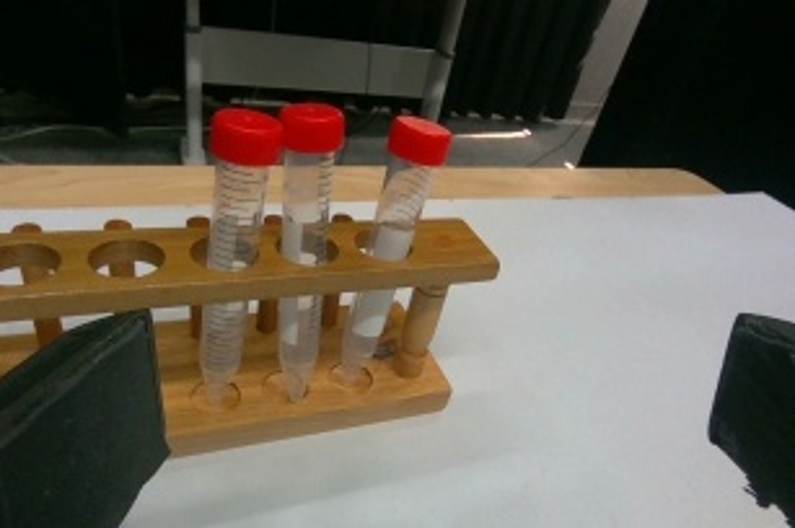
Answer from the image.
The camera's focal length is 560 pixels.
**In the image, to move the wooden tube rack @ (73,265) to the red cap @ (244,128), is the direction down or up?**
Up.

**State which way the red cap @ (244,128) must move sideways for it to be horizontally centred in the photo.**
Right.

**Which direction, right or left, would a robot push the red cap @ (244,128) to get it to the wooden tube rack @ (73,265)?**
Left.

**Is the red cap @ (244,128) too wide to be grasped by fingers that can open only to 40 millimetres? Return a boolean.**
False

